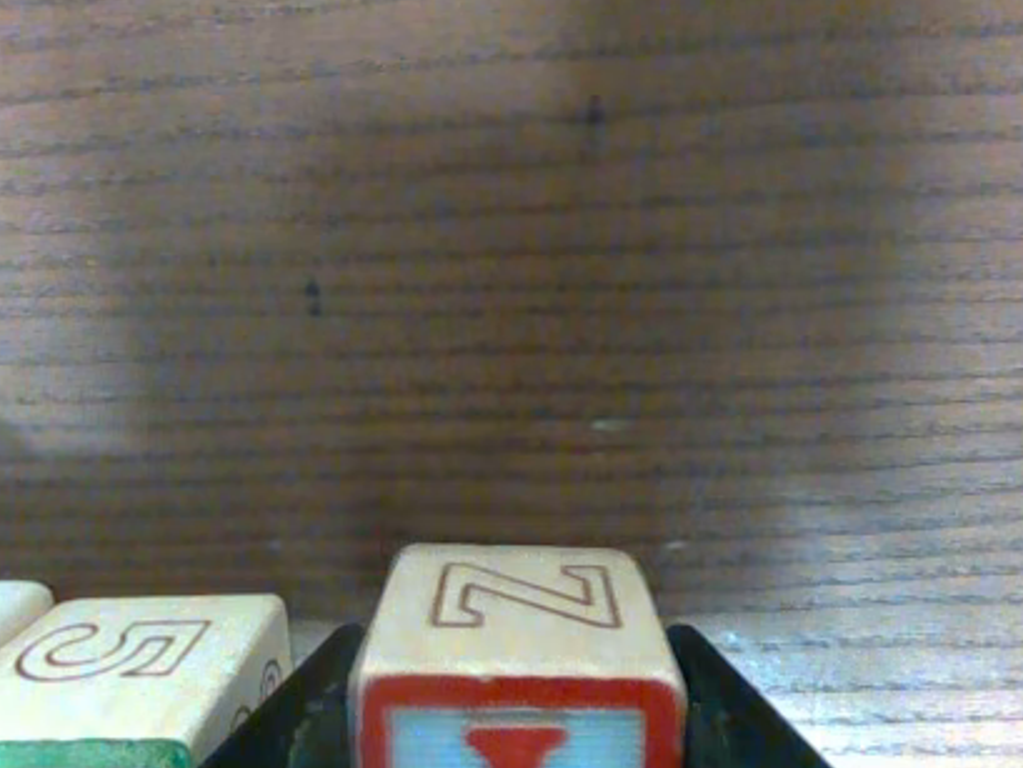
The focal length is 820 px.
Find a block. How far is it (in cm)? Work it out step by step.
Location: (514, 684)
Endpoints: (351, 690), (684, 690)
Apparent size = 684 - 351 = 333 px
Physical size: about 2.9 cm
Depth = focal length * physical size / apparent size = 820 * 2.9 / 333 = 7.1 cm
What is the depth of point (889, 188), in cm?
9.2
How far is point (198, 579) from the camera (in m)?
0.104
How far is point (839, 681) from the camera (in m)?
0.104
